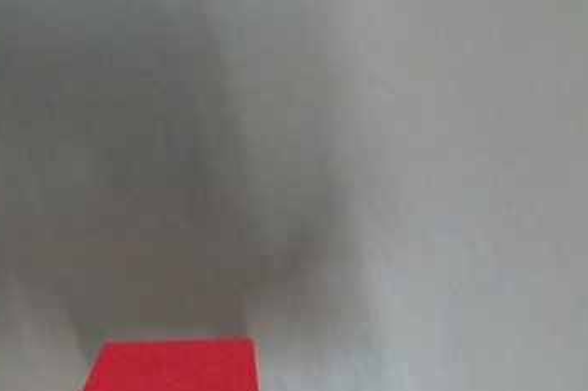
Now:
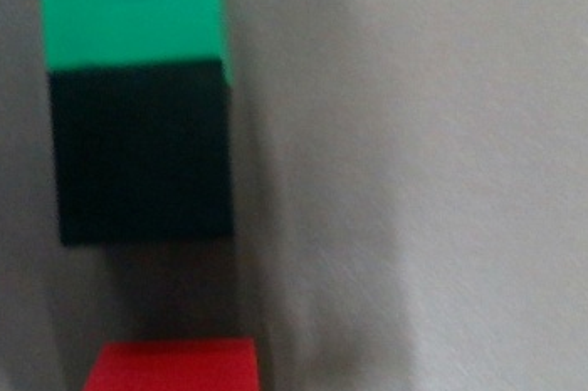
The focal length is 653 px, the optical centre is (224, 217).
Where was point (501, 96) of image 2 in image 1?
out of view
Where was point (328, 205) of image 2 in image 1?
out of view
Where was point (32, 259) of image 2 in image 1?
out of view
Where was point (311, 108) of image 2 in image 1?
out of view
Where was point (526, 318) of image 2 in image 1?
out of view
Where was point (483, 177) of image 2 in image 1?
out of view
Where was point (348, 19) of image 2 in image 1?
out of view
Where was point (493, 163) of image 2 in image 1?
out of view
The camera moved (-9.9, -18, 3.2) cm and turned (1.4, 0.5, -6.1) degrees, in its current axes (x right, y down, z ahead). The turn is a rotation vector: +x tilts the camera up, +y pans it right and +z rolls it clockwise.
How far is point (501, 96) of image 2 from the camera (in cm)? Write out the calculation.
Same point in image 1: out of view, so can't triangulate
Estimated depth ≈ 16.0 cm
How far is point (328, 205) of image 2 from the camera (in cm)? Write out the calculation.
Same point in image 1: out of view, so can't triangulate
Estimated depth ≈ 16.1 cm
